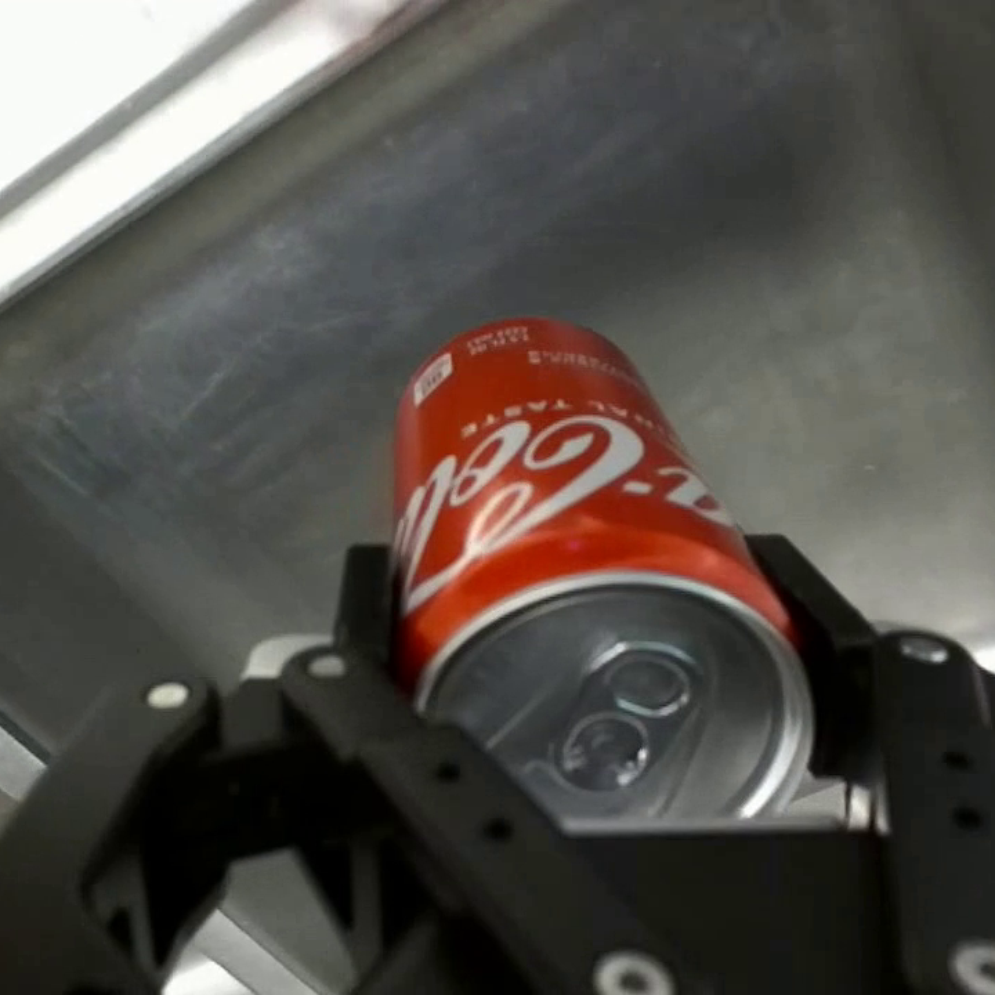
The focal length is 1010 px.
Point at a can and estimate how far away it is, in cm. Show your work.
Position in the image: (546, 470)
Edge pixels: (395, 577), (756, 563)
Size in the image = √((756 − 395)² + (577 − 563)²) = 361 px
Real size ≈ 5.1 cm
Distance from the camera = focal length × real size / size in the image = 1010 × 5.1 / 361 = 14.3 cm
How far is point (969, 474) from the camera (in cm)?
41.8
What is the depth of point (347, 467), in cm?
43.2
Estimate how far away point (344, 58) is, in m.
0.227
